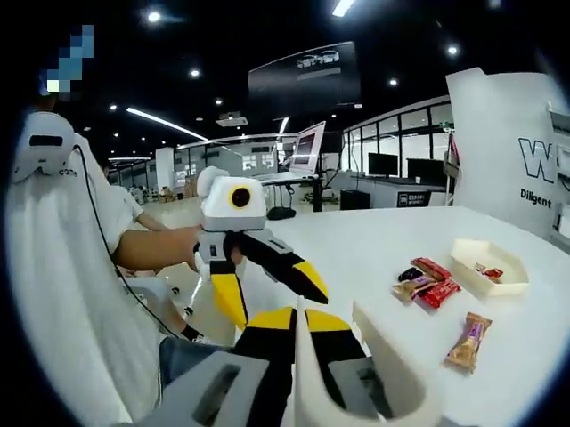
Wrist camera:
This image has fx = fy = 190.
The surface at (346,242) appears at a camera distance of 0.42m.
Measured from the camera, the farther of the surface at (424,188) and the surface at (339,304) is the surface at (424,188).
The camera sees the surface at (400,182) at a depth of 2.03m.
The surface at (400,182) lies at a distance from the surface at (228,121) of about 4.14m.
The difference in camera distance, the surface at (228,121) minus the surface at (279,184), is 3.28m.
